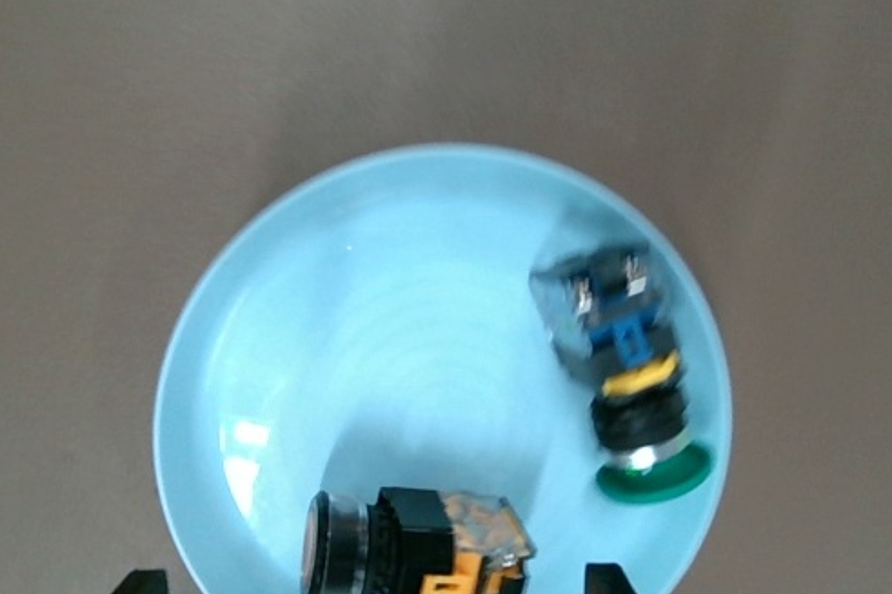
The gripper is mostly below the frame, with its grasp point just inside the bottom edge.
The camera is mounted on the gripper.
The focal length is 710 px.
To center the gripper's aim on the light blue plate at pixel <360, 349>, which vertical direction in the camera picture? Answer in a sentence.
The answer is up.
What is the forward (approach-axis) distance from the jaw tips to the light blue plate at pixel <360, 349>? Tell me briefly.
About 7.5 cm.
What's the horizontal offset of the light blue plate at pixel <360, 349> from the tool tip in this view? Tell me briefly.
Looks like 1.1 cm left.
